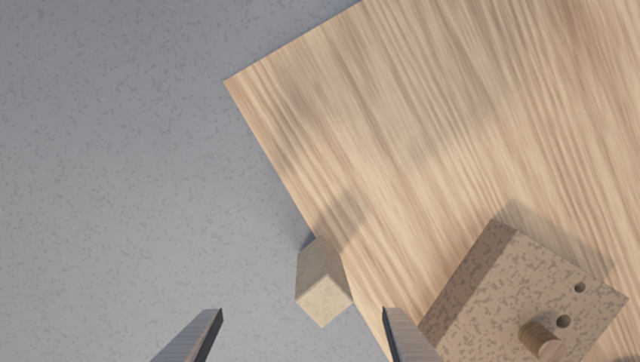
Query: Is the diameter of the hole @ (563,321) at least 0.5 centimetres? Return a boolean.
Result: true
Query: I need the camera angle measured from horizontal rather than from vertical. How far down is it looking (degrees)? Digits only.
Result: 80
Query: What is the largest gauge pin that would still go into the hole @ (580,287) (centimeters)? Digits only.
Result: 0.8
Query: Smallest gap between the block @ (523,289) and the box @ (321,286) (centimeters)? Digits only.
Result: 7.8
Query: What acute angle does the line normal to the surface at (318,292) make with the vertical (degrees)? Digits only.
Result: 0
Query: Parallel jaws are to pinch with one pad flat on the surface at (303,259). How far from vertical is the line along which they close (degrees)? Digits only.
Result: 90
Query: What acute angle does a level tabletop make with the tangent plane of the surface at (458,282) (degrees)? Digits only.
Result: 90
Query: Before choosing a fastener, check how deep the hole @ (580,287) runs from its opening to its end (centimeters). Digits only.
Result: 0.5
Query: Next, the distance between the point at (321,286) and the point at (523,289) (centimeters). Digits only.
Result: 13.6
